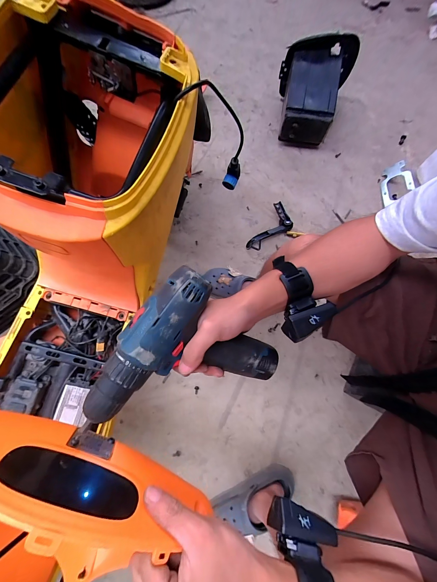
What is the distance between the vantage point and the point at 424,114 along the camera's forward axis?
106.8cm

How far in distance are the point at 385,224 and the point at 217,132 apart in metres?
1.127

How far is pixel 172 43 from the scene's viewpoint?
34.9 centimetres

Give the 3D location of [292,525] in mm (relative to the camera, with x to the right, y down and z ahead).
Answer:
(79, 250, 250)

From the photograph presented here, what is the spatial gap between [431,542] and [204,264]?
777 millimetres

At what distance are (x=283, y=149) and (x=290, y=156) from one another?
4.7 cm

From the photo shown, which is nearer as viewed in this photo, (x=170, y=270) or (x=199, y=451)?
(x=199, y=451)

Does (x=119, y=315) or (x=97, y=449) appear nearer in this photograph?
(x=97, y=449)

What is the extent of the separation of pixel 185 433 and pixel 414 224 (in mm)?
739

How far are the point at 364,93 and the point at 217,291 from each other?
1324mm

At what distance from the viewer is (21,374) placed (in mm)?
539

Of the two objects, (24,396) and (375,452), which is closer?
(375,452)

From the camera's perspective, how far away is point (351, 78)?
120.1 centimetres

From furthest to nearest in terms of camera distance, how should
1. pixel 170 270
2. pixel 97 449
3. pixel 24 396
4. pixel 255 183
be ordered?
pixel 255 183, pixel 170 270, pixel 24 396, pixel 97 449

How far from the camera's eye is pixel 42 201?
0.290 metres

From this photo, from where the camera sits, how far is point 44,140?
0.438 metres

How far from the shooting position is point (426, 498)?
312 millimetres

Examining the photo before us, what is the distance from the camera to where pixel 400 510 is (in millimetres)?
315

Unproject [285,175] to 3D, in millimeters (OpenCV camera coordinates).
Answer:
(298, -513, 1046)

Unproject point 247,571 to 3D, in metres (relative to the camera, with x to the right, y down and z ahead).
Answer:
(0.025, 0.244, 0.205)

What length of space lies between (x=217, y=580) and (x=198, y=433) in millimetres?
547

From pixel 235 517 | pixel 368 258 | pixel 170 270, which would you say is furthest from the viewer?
pixel 170 270

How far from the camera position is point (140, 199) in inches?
12.37
